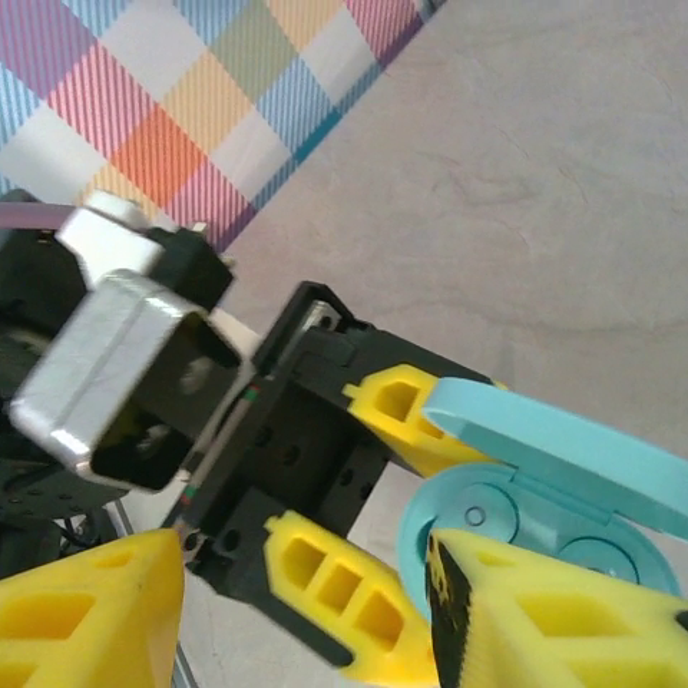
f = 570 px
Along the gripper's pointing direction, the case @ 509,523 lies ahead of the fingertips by 2.5 cm.
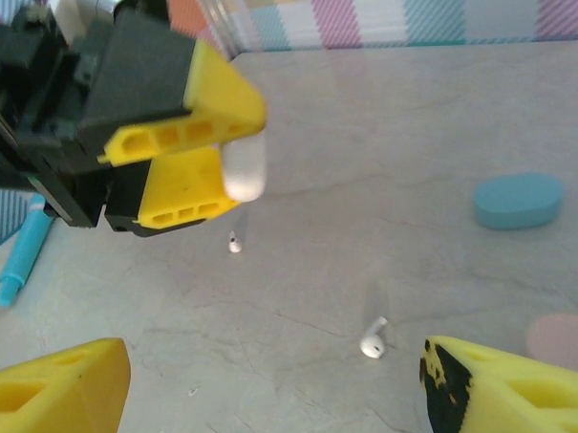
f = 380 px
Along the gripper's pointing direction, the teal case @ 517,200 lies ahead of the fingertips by 18.8 cm.
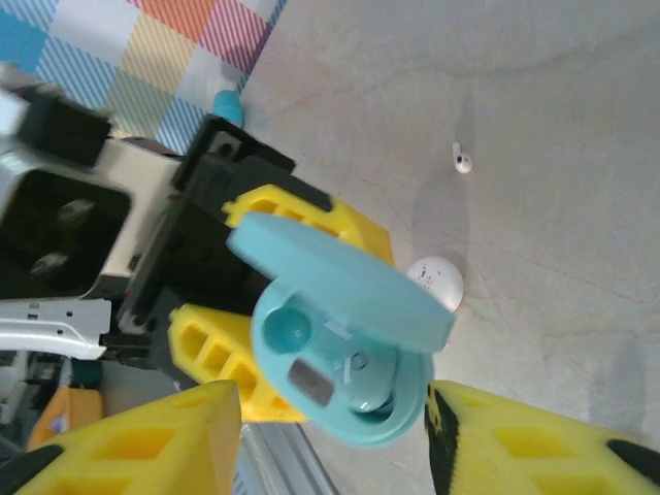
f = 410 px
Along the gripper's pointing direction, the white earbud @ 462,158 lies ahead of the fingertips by 25.1 cm.
